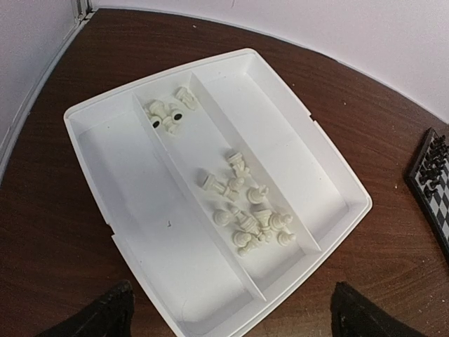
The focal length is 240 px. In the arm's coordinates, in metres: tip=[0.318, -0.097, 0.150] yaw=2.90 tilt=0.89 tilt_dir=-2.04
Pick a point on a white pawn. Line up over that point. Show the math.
White pawn: pixel (256, 194)
Going straight down, the gripper lands at: (196, 286)
Error right in the picture: about 0.059 m
Error up in the picture: about 0.098 m
Picture right, in the arm's axes = (cos(yaw), sin(yaw)) = (cos(2.90), sin(2.90)) = (-0.971, 0.239)
Picture up, in the arm's axes = (-sin(yaw), cos(yaw)) = (-0.239, -0.971)
Move = error right * picture right + error up * picture up = 0.059 * (-0.971, 0.239) + 0.098 * (-0.239, -0.971) = (-0.081, -0.081) m
Target = tip + move = (0.318, -0.097) + (-0.081, -0.081) = (0.237, -0.178) m
Distance to move = sqrt((-0.081)^2 + (-0.081)^2) = 0.115 m
Lined up before the move (within 0.02 m)? 0.115 >= 0.02, so no
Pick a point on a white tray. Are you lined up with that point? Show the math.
White tray: pixel (144, 172)
Going straight down, the gripper lands at: (196, 286)
Error right in the picture: about -0.063 m
Error up in the picture: about 0.114 m
Picture right, in the arm's axes = (cos(yaw), sin(yaw)) = (cos(2.90), sin(2.90)) = (-0.971, 0.239)
Picture up, in the arm's axes = (-sin(yaw), cos(yaw)) = (-0.239, -0.971)
Move = error right * picture right + error up * picture up = -0.063 * (-0.971, 0.239) + 0.114 * (-0.239, -0.971) = (0.034, -0.126) m
Target = tip + move = (0.318, -0.097) + (0.034, -0.126) = (0.352, -0.223) m
Distance to move = sqrt(0.034^2 + (-0.126)^2) = 0.131 m
Lined up (within 0.02 m)? 0.131 >= 0.02, so no
